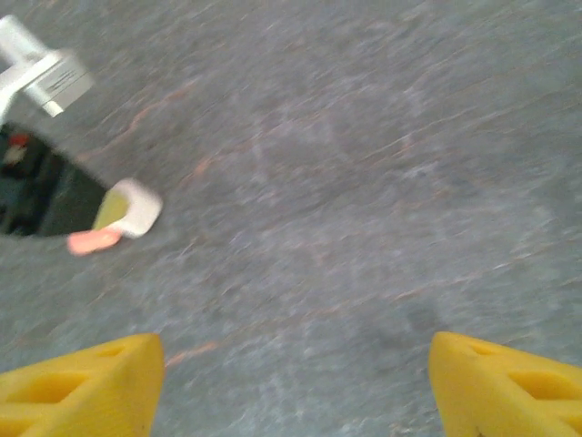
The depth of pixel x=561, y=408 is 5.8 centimeters.
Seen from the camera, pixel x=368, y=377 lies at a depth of 26.0 centimeters.
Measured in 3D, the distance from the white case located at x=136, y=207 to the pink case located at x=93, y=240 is 7.4 centimeters.
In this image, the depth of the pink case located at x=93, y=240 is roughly 35.3 centimeters.
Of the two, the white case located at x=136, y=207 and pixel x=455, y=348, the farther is the white case located at x=136, y=207.
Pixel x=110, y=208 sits 29.0 centimeters from the camera.
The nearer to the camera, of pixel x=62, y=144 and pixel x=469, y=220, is pixel x=469, y=220.
